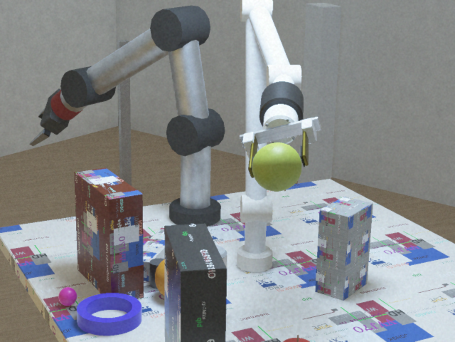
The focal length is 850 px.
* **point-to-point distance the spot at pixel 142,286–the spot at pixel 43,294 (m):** 0.2
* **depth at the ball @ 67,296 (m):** 1.5
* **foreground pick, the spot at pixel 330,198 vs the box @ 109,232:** box @ 109,232
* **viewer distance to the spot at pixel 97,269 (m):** 1.5
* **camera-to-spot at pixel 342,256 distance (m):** 1.5
